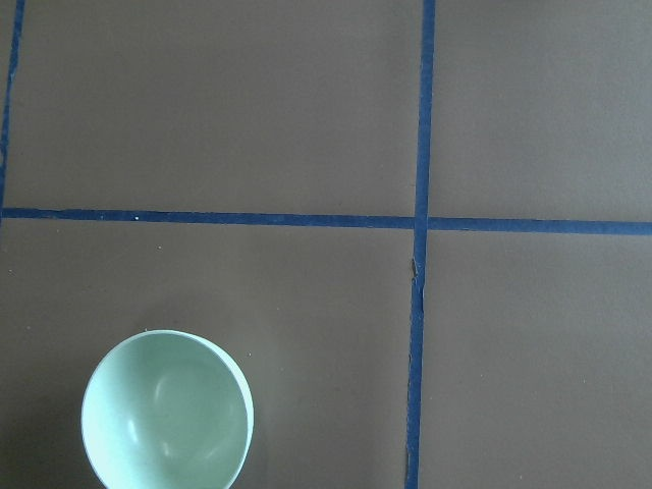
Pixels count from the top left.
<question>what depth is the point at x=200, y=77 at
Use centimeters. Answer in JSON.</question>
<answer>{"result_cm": 42.6}</answer>
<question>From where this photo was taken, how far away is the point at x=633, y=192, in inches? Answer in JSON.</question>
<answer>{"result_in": 14.2}</answer>
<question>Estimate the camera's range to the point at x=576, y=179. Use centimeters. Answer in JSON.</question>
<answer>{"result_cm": 36.7}</answer>
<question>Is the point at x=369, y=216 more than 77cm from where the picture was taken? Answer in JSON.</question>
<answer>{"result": false}</answer>
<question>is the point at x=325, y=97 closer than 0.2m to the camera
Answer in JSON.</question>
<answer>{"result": false}</answer>
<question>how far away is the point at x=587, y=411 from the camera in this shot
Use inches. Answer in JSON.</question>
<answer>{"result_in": 14.0}</answer>
